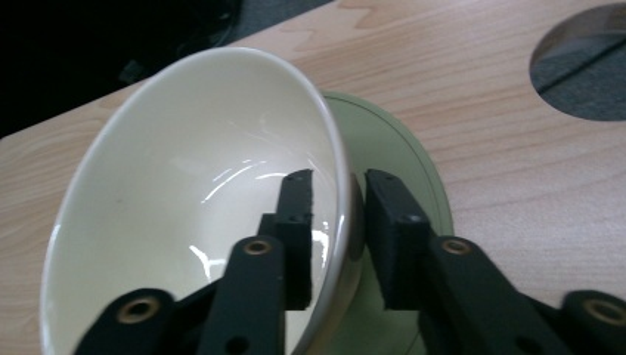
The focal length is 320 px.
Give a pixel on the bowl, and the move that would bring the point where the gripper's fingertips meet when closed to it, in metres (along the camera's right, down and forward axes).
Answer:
[200, 184], offset (-0.068, -0.003, 0.056)

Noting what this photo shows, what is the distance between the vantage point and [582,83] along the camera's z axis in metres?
0.120

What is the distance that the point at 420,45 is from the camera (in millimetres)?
156

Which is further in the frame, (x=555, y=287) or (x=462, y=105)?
(x=462, y=105)

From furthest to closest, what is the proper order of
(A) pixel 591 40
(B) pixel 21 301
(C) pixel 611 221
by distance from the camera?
(B) pixel 21 301 → (A) pixel 591 40 → (C) pixel 611 221

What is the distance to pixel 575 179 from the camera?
11.1 cm

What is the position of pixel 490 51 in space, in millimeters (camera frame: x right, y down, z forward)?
(78, -55, 139)

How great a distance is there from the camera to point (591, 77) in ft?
0.392

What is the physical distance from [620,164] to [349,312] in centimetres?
10.6

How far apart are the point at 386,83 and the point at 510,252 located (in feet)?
0.302

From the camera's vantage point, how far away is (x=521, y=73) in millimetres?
131

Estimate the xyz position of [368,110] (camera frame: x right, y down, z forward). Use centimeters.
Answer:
(2.7, -3.2, 15.3)

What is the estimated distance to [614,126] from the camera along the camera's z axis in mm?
111

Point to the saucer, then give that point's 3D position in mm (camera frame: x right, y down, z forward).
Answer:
[403, 150], at (39, -12, 138)

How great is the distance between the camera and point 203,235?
16.7 centimetres

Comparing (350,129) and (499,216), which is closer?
(499,216)

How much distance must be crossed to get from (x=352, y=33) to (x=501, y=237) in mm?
128

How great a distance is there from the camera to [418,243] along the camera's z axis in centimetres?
7.2

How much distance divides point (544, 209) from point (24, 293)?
0.336 metres
